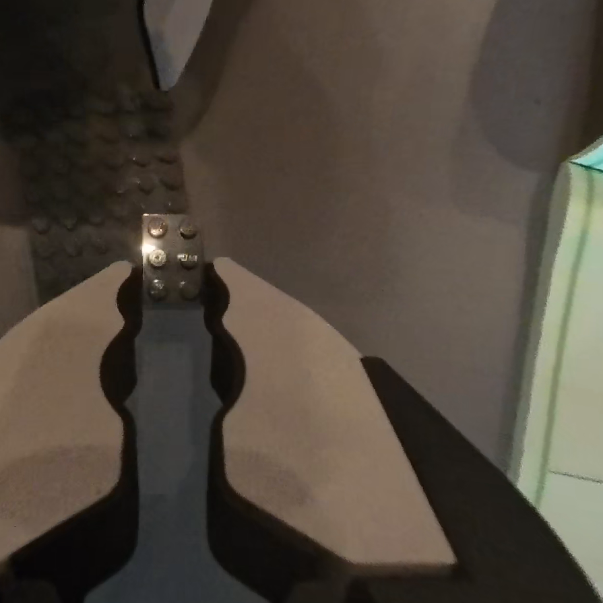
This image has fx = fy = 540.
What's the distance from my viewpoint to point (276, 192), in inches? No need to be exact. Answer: around 7 inches
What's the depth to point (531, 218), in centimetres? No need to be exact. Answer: around 21 centimetres
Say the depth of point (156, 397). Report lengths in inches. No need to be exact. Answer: around 6 inches
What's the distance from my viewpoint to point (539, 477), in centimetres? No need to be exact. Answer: around 20 centimetres
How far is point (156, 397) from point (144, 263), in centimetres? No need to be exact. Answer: around 5 centimetres
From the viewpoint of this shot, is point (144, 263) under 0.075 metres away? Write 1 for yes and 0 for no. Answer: 0
